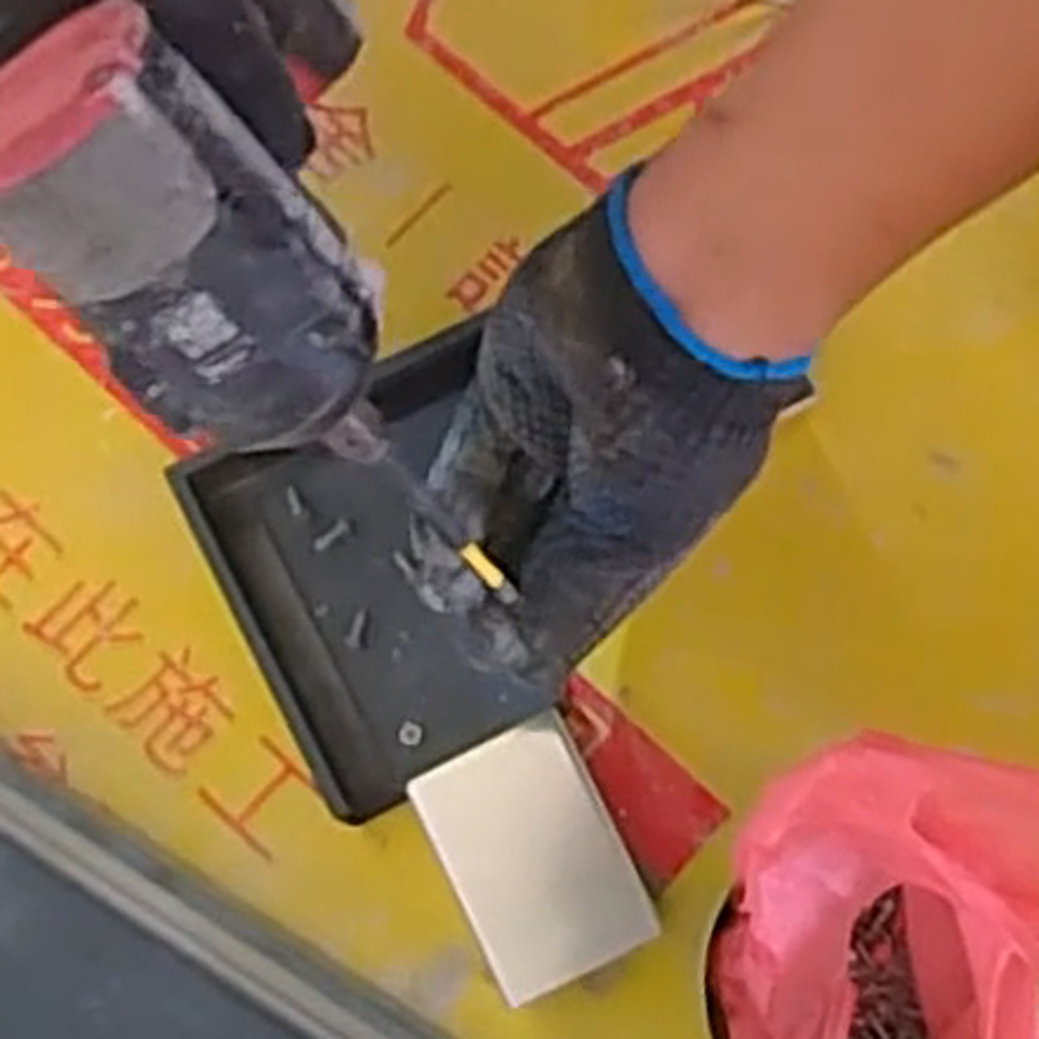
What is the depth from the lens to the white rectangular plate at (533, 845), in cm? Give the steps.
Opposite edges: (479, 746), (593, 976)
Real size across the line of sight ~ 9.4 cm
Size in the image = sqrt((593 - 479)**2 + (976 - 746)**2) = 257 px
Focal length ~ 1560 px
Distance = focal length * real size / size in the image = 1560 * 9.4 / 257 = 57.1 cm
